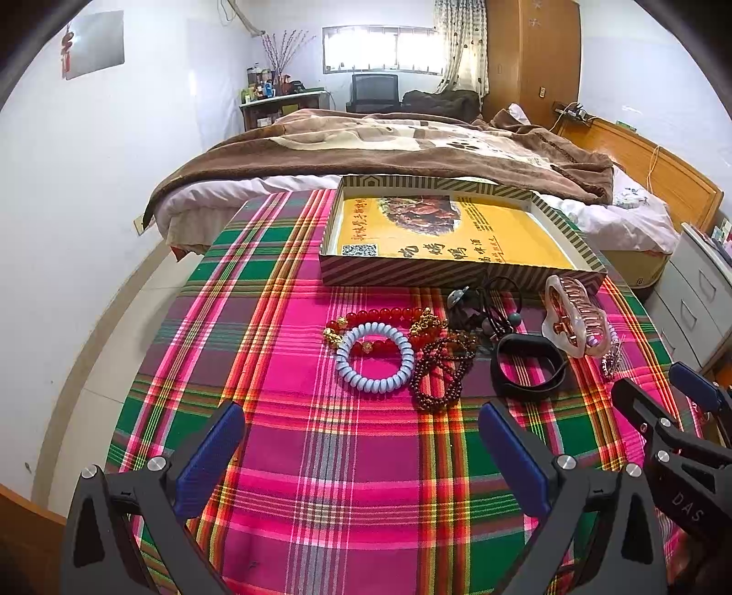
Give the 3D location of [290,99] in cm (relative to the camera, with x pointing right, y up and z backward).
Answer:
(-63.9, 196.5, -186.7)

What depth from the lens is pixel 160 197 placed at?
0.584 m

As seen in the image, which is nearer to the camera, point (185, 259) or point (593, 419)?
point (593, 419)

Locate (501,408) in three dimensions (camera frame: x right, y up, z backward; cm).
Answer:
(5.3, -3.4, -9.4)

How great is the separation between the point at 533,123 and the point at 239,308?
2.282 m

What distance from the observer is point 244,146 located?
0.689 m

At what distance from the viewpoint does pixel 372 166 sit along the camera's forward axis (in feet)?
2.086

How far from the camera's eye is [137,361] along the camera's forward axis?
805 millimetres

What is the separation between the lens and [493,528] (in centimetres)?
11.9

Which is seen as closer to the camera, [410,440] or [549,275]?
[410,440]

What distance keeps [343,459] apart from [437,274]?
17.5 centimetres

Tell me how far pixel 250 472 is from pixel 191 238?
699 millimetres

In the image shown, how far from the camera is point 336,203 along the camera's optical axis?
33.8 cm

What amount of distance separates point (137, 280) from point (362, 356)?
4.723 ft

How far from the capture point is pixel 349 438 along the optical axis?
0.547ft

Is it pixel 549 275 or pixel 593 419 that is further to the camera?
pixel 549 275

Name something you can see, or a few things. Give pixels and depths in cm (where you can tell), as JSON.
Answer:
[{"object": "box", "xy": [458, 270], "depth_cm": 24.2}, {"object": "pale blue coil bracelet", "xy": [374, 357]}]

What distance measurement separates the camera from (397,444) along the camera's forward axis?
0.163m
